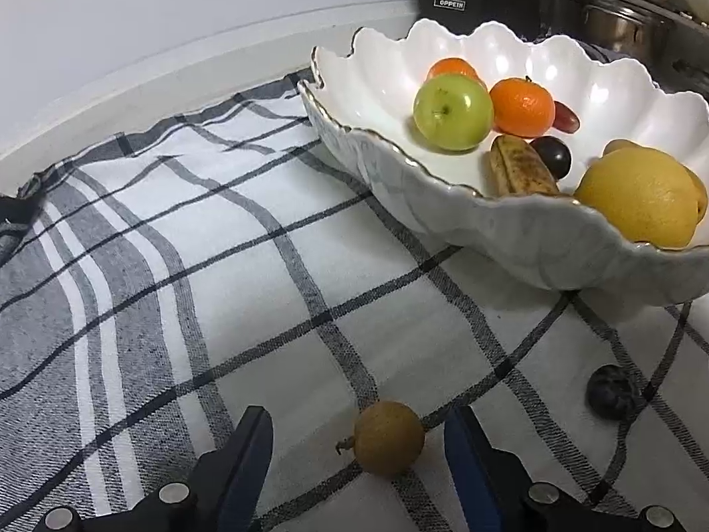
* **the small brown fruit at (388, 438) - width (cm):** 2
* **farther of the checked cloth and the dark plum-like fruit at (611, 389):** checked cloth
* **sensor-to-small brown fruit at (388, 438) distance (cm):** 12
